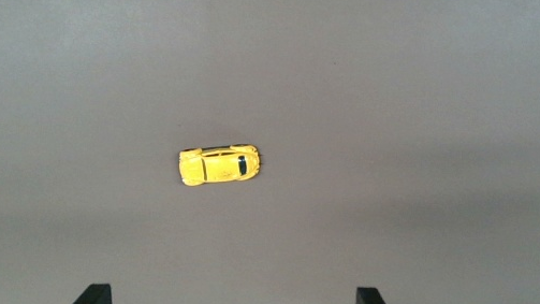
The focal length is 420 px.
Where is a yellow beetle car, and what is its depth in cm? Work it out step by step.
Location: (236, 161)
Opposite edges: (179, 168), (259, 160)
Size in the image = sqrt((259 - 179)^2 + (168 - 160)^2) = 80 px
Physical size ≈ 10.4 cm
Depth = focal length * physical size / size in the image = 420 * 10.4 / 80 = 54.6 cm
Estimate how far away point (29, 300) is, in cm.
61.5
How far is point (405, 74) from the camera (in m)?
0.530
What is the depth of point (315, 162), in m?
0.558
